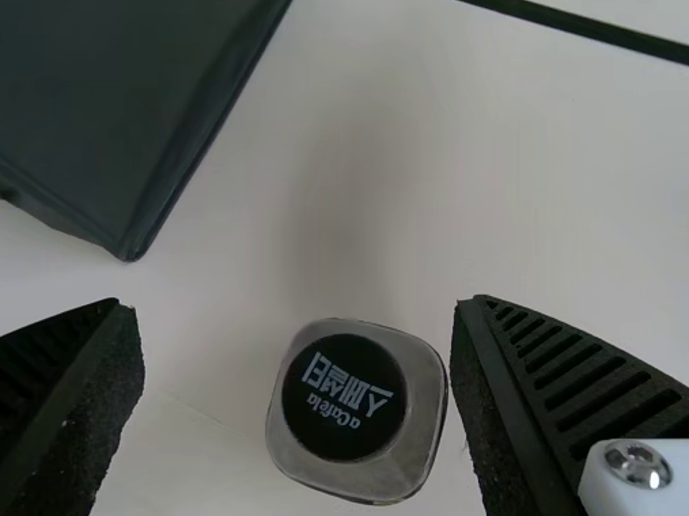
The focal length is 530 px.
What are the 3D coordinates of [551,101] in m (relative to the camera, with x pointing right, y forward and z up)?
(0.139, 0.359, 0.105)

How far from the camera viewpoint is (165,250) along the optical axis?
1.153 ft

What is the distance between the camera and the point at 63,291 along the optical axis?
34.9 centimetres

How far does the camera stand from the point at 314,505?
29.7 cm

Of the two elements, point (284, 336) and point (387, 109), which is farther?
point (387, 109)

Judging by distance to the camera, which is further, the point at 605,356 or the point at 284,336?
the point at 284,336

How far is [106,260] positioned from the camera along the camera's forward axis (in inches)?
13.89

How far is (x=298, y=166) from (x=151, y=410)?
0.183 metres

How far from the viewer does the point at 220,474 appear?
30.6cm

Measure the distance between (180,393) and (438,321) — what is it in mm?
164

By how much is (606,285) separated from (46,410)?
0.313m

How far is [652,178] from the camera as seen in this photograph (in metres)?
0.337

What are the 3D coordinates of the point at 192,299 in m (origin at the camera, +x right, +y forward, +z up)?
(-0.098, 0.339, -0.027)

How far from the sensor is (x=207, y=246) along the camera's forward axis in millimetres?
350

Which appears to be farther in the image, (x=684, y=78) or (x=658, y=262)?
(x=684, y=78)

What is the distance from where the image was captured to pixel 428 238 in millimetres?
338

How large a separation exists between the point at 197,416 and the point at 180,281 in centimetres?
8.7
